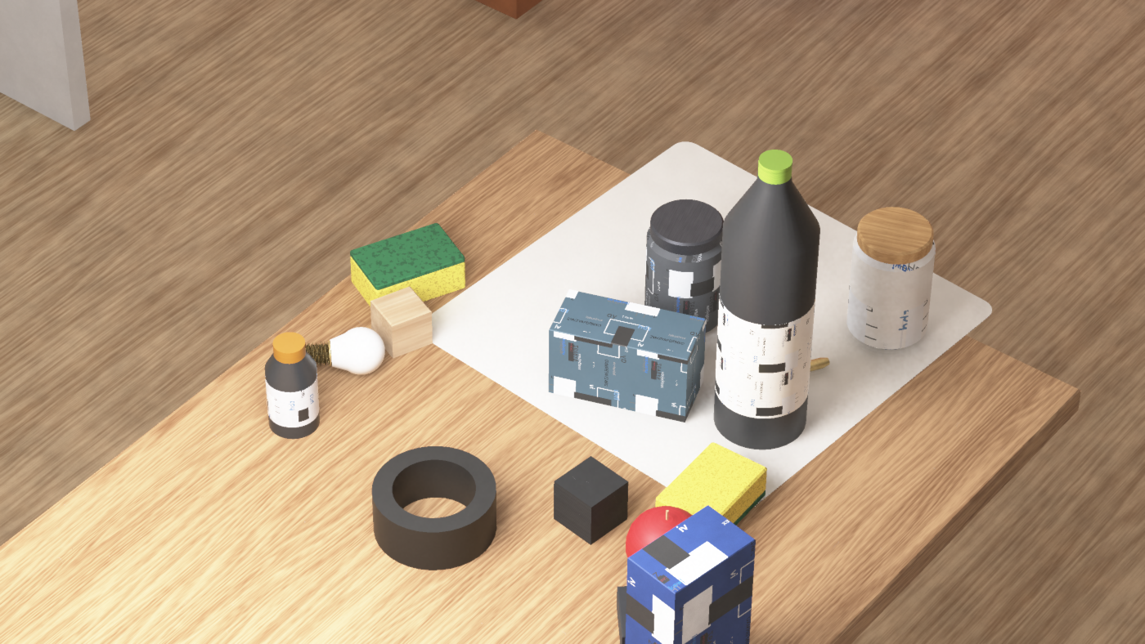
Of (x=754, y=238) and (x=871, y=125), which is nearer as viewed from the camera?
(x=754, y=238)

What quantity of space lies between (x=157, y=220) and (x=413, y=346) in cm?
144.2

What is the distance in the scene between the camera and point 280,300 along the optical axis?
4.381 m

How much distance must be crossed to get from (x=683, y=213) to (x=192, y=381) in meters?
1.304

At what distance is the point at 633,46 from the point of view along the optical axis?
482.6 cm

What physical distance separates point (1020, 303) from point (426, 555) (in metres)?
1.670

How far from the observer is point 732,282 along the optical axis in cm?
292.9

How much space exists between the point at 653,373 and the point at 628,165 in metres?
1.592

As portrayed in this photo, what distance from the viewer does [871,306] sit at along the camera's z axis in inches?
122.59

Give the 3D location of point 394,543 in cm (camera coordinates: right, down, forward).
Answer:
(-16.0, 19.9, 291.4)

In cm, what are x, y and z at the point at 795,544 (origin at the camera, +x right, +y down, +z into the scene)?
(20.3, 20.3, 294.8)

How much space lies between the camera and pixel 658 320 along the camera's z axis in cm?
305.8

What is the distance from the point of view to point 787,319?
9.645ft

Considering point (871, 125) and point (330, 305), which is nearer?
point (330, 305)

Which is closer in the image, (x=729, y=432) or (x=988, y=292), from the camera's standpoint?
(x=729, y=432)

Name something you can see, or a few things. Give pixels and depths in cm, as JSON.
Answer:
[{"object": "sponge", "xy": [717, 484], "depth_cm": 295.5}, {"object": "cube", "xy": [401, 321], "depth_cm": 311.2}]

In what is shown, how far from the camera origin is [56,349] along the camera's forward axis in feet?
14.115

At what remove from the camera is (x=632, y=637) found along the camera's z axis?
2758mm
